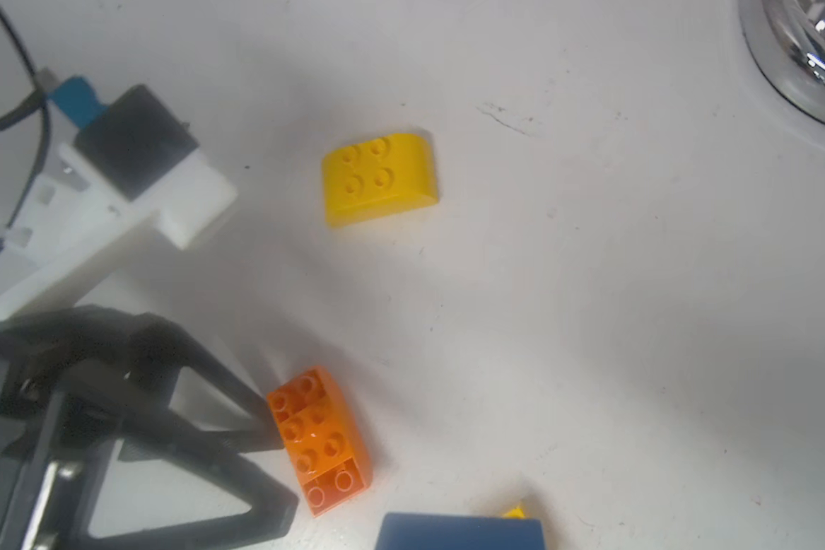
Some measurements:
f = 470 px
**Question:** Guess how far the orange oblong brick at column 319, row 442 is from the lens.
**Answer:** 9.1 inches.

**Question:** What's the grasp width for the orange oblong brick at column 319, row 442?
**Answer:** 1.4 inches.

